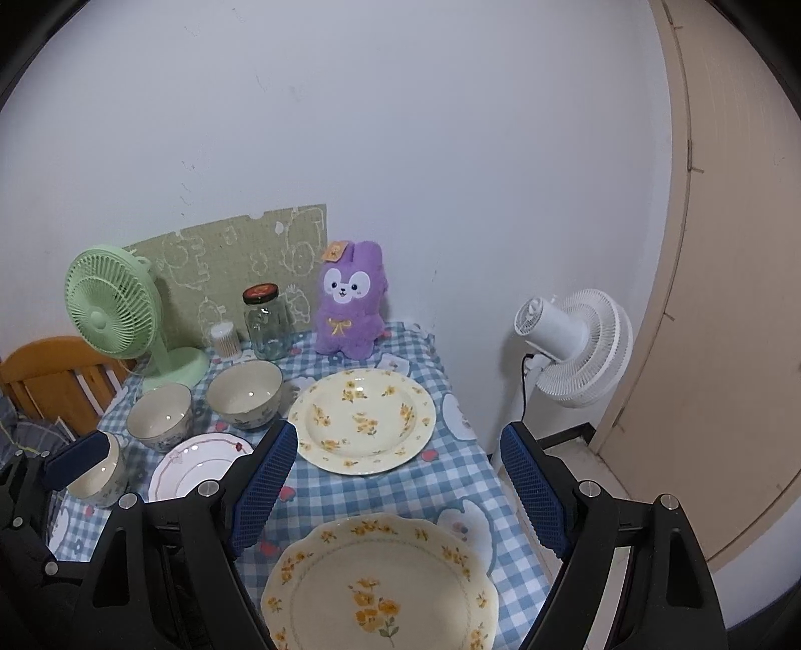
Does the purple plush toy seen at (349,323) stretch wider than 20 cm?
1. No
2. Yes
1
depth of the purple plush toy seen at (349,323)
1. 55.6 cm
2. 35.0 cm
1
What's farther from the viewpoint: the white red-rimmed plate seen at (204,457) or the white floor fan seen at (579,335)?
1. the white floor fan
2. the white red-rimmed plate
1
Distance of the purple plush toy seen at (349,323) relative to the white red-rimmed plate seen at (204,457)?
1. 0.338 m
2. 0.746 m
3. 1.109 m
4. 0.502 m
1
